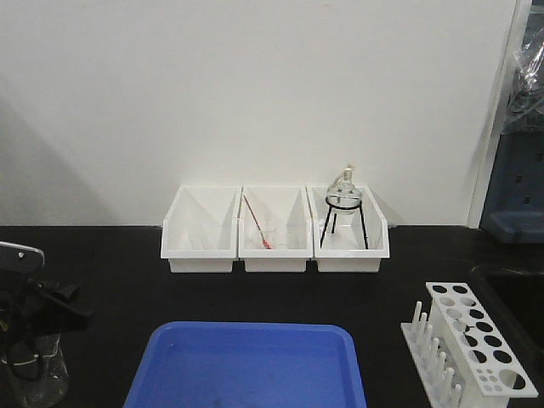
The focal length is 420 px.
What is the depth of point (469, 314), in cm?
64.3
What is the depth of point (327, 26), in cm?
89.4
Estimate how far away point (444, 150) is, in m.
1.015
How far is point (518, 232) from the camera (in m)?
0.969
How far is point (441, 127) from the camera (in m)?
0.992
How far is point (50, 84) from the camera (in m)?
0.941
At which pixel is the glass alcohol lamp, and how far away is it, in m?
(342, 195), 0.937 m
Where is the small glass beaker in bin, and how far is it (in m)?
(269, 235), 1.015 m
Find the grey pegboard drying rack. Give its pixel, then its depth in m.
(519, 155), 0.982 m
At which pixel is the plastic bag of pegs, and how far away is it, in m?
(524, 108), 0.875 m
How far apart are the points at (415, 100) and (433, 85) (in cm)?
4.9
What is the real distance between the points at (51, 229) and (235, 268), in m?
0.527
